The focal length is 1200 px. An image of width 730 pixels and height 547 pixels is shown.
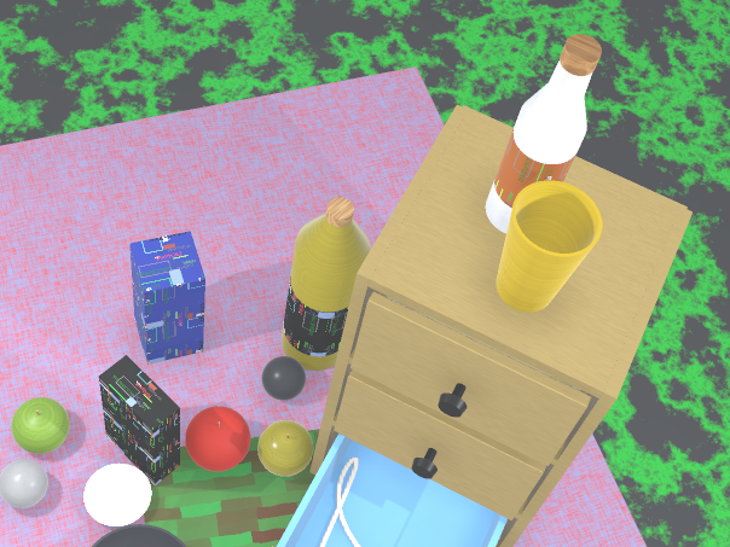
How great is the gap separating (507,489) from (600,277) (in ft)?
0.89

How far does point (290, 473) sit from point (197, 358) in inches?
8.29

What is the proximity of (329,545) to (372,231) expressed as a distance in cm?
47.1

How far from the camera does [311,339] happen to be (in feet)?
4.92

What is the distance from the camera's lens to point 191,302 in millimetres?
1445

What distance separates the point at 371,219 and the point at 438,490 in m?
0.42

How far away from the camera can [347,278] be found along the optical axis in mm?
1381

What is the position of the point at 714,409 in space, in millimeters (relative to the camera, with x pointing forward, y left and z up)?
(2337, -681, -266)

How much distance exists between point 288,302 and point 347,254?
0.16 m

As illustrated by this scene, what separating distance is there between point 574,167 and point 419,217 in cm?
17.5

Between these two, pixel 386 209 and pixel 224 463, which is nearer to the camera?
pixel 224 463

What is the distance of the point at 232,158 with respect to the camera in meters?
1.73

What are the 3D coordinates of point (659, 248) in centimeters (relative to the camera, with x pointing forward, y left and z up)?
(115.6, -28.3, 2.4)

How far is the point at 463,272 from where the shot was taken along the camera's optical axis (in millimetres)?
1112

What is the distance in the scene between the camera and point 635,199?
1183mm

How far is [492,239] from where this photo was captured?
113.5 cm

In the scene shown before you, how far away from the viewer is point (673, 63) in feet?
9.24

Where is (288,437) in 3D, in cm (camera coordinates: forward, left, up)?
(144.4, 9.2, -19.8)

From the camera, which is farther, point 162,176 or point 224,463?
point 162,176

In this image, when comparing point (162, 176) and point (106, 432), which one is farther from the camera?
point (162, 176)

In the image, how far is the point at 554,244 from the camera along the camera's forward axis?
3.577 ft
